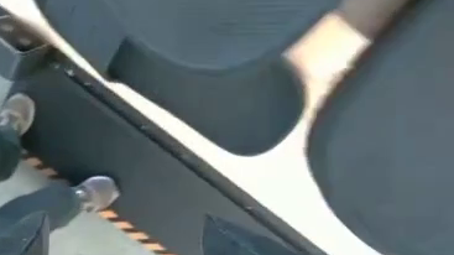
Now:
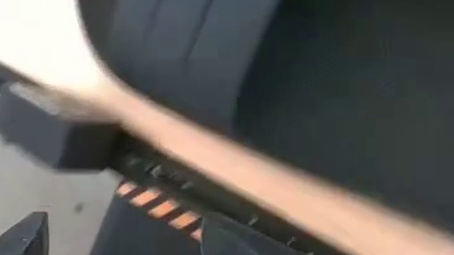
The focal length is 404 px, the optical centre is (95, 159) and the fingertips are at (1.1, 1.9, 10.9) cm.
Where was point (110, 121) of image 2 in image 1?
[45, 46]
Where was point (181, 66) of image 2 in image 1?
[85, 40]
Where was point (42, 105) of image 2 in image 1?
[6, 43]
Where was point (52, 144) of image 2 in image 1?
[8, 67]
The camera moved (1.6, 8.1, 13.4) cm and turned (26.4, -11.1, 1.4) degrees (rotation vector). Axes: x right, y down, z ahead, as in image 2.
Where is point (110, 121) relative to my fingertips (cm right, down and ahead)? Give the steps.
Same point in image 1: (45, 46)
Lens distortion: small
Corrected for the turn = (45, 46) rotated by (-26.4, 11.1, -1.4) degrees = (125, 237)
Parallax in y = 237 − 121 = 116 px
Pixels from centre = 237 − 159 = 78 px
Depth = (focal length × move down − pixels from centre × move ahead) / parallax = (404 × 8.1 − 78 × 13.4) / 116 = (3272.4 − 1045.2) / 116 = 2227.2 / 116 = 19.2 cm
Right of the camera = (x − centre x) × depth / focal length = (110 − 95) × 19.2 / 404 = 0.7 cm
Down from the camera = (y − centre y) × depth / focal length = (121 − 159) × 19.2 / 404 = -1.8 cm
Offset = (right, down, depth) − fingertips = (0.7, -1.8, 19.2) − (1.1, 1.9, 10.9) = (-0.4, -3.7, 8.3) cm
Between the fingers? no
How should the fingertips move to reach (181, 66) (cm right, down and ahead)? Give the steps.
Same point in image 1: (85, 40)
Lens distortion: small
Corrected for the turn = (85, 40) rotated by (-26.4, 11.1, -1.4) degrees = (164, 230)
Parallax in y = 230 − 66 = 164 px
Pixels from centre = 230 − 159 = 71 px
Depth = (focal length × move down − pixels from centre × move ahead) / parallax = (404 × 8.1 − 71 × 13.4) / 164 = (3272.4 − 951.4) / 164 = 2321 / 164 = 14.2 cm
Right of the camera = (x − centre x) × depth / focal length = (181 − 95) × 14.2 / 404 = 3.0 cm
Down from the camera = (y − centre y) × depth / focal length = (66 − 159) × 14.2 / 404 = -3.3 cm
Offset = (right, down, depth) − fingertips = (3.0, -3.3, 14.2) − (1.1, 1.9, 10.9) = (1.9, -5.2, 3.3) cm
Between the fingers? no
